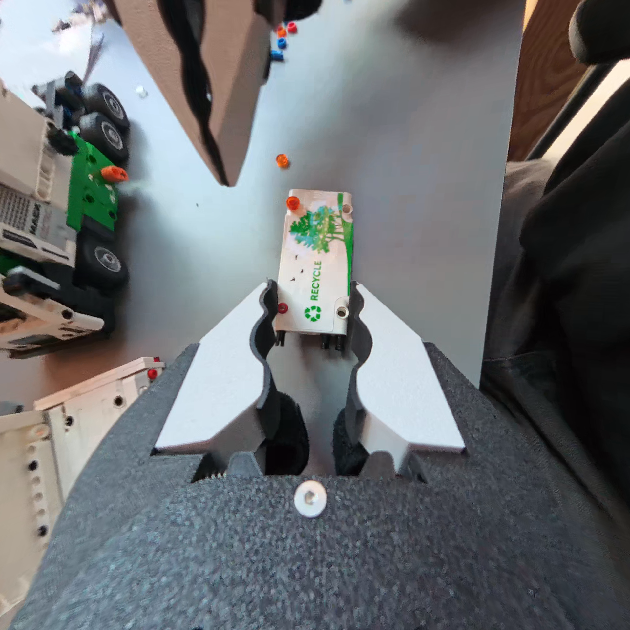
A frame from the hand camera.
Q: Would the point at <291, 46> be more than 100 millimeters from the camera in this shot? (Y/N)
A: Y.
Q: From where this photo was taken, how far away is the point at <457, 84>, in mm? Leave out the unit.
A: 177
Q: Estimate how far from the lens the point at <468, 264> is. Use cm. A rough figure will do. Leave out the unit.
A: 15
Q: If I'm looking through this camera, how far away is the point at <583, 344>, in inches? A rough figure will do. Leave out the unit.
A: 7
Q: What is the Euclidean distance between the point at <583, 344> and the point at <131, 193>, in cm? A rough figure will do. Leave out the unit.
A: 35
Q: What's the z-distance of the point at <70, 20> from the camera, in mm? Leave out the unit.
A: 282
